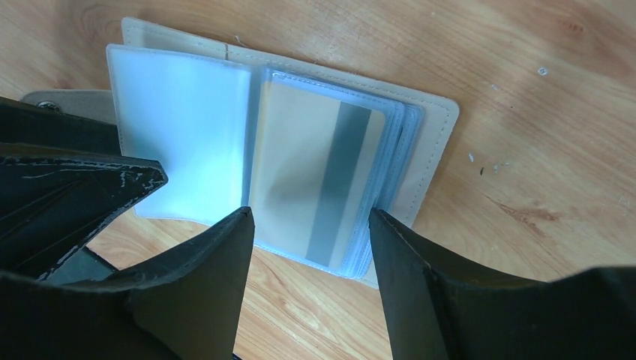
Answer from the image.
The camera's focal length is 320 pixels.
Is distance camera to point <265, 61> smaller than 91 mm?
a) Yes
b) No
b
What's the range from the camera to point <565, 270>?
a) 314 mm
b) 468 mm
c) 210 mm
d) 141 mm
d
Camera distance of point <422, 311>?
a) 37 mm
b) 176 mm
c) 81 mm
c
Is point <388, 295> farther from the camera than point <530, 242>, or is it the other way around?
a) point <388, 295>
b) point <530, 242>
b
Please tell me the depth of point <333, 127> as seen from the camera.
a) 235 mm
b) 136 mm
b
